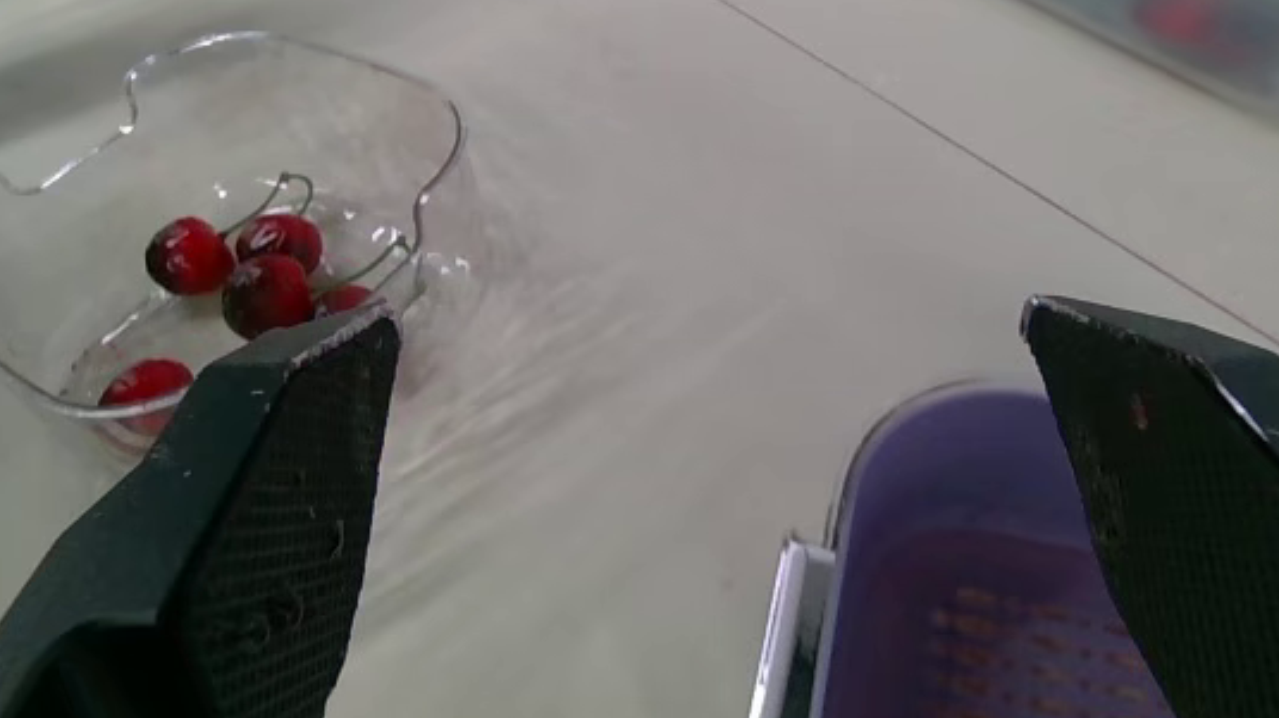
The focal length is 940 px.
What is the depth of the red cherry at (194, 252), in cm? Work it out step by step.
Actual size ≈ 2.8 cm
Endpoints: (162, 285), (216, 231)
Size in pixels = √((216 − 162)² + (285 − 231)²) = 76 px
Depth = focal length × actual size ÷ size in pixels = 940 × 2.8 ÷ 76 = 34.6 cm
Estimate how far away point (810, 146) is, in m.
0.40
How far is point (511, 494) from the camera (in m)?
0.29
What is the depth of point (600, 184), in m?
0.39
